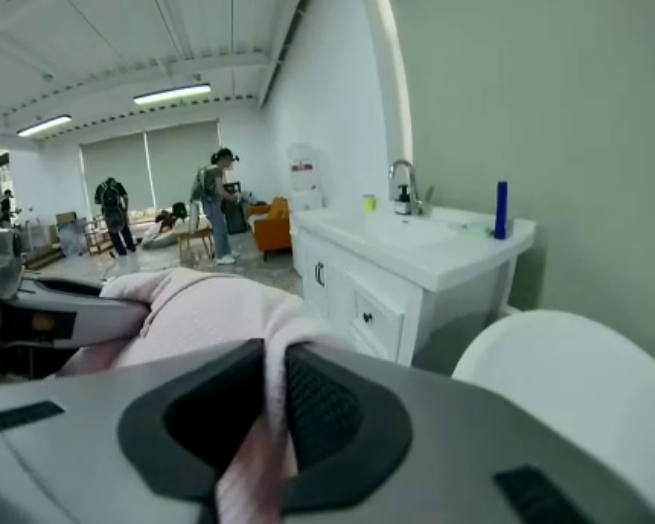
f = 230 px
How far is the surface at (70, 146) from where the picture was taken (feet)? Answer: 8.1
Which is further into the scene, the surface at (383, 191) or the surface at (249, 154)? Answer: surface at (249, 154)
Measure the surface at (70, 146) to the surface at (383, 191), straight line. (in feet) Answer: 19.5
How far from the camera would you say the surface at (261, 162) is (feet)? Answer: 14.3
So how far away from us is the surface at (73, 233) in this picture (feet)? Answer: 9.4
Distance of the surface at (99, 244) from the lens (feet)? Answer: 10.7
